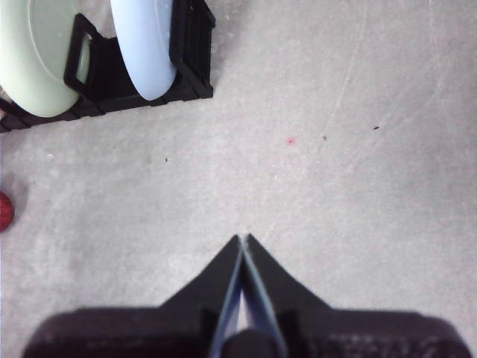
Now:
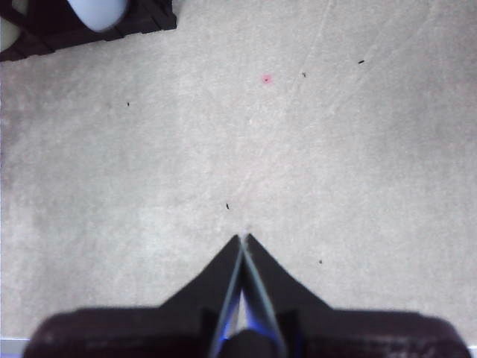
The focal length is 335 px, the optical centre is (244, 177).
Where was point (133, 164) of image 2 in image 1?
[167, 213]
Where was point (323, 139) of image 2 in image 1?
[343, 195]
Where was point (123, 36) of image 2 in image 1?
[166, 103]
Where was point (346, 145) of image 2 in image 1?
[365, 201]
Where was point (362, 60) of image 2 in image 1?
[377, 127]
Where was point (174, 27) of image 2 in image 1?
[211, 96]
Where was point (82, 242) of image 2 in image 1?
[113, 286]
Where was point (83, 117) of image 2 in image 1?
[125, 170]
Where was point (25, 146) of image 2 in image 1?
[70, 195]
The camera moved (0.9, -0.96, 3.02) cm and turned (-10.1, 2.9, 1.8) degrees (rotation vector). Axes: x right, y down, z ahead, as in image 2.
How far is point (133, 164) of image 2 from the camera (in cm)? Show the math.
Match in image 1: (167, 213)
Lens distortion: small
Corrected for the turn = (167, 213) rotated by (10.1, -2.9, -1.8) degrees = (149, 157)
Shift in x = 149 - 133 = 16 px
Pixels from centre = 149 - 244 = -95 px
Depth = (focal length * move right - pixels from centre * move ahead) / shift = (335 * 0.9 - (-95) * 3.02) / 16 = (301.5 - (-286.9)) / 16 = 588.4 / 16 = 36.8 cm
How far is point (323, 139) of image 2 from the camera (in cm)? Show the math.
Match in image 1: (343, 195)
Lens distortion: small
Corrected for the turn = (343, 195) rotated by (10.1, -2.9, -1.8) degrees = (325, 133)
Shift in y = 133 - 139 = -6 px, too small to triangulate
Depth by eye ~ 31.4 cm
